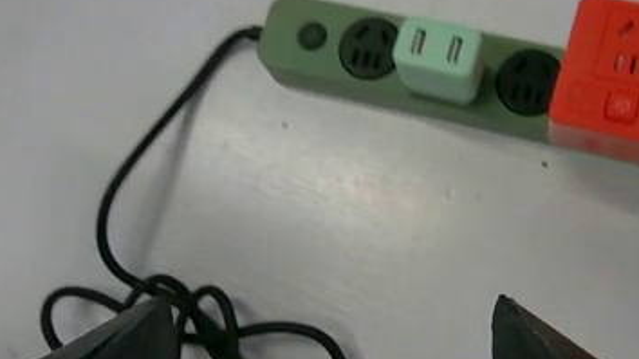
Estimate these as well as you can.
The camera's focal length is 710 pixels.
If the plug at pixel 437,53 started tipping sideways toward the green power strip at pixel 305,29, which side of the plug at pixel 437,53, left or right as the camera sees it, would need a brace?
left
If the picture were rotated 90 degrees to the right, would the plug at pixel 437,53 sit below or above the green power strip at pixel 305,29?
below
